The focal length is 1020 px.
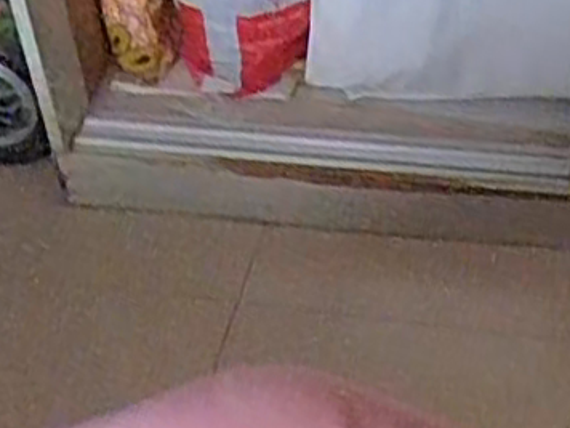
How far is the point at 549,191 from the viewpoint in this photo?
1361 mm

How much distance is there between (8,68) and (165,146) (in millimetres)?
268

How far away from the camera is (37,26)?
1441 millimetres

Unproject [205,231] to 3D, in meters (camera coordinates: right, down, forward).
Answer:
(-0.118, 0.026, 1.519)

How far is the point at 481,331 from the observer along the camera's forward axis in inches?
55.68

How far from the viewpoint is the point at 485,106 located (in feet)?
4.777

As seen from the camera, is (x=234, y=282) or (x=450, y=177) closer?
(x=450, y=177)

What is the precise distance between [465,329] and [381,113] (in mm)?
342

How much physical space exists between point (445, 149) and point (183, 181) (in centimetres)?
38.8

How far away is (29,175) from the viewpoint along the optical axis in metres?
1.643

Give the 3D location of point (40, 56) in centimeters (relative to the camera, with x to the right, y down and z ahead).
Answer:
(-34.8, -22.4, 146.0)

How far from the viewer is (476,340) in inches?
56.12

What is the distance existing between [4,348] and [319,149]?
70.4 centimetres

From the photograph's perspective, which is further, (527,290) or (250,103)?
(250,103)

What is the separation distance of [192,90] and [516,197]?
0.549 metres

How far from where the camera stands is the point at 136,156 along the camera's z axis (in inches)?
59.20

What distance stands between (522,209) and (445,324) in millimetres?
199

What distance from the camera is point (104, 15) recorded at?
1.581m

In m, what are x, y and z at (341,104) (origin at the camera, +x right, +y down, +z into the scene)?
(0.087, -0.166, 1.547)

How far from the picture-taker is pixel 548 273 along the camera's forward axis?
54.37 inches

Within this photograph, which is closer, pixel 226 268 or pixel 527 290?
pixel 527 290
